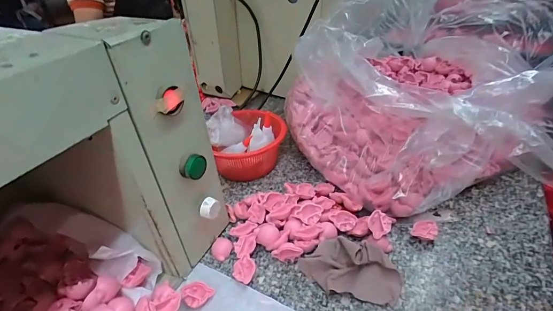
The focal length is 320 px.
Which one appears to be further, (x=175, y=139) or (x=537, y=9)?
(x=537, y=9)

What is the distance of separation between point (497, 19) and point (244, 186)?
574 millimetres

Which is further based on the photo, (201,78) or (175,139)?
(201,78)

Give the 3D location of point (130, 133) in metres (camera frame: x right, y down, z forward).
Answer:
(-0.127, -0.019, 0.276)

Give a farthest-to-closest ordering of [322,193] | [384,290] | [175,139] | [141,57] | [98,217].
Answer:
[322,193] > [98,217] > [384,290] > [175,139] > [141,57]

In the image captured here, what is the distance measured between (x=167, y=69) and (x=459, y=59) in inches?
22.01

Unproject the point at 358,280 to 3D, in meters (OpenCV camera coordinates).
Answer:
(0.094, 0.145, 0.368)

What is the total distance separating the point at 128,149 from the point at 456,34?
0.681 m

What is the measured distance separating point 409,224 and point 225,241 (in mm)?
254

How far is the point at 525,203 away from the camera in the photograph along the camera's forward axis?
455 millimetres

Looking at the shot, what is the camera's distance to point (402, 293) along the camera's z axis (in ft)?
1.182

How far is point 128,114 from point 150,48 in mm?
59

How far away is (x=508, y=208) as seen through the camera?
17.74 inches

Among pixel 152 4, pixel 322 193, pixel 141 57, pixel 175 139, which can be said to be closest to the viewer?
pixel 141 57

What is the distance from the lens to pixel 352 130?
1.697ft

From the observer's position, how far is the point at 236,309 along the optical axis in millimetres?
361

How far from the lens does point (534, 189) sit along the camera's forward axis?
1.561 ft

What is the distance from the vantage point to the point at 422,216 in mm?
448

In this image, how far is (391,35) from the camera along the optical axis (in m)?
0.739

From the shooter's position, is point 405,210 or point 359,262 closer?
point 359,262

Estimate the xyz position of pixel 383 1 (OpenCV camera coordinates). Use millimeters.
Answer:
(234, -335, 693)

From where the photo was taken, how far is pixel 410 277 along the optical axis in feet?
1.238

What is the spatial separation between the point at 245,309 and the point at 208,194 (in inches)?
5.45
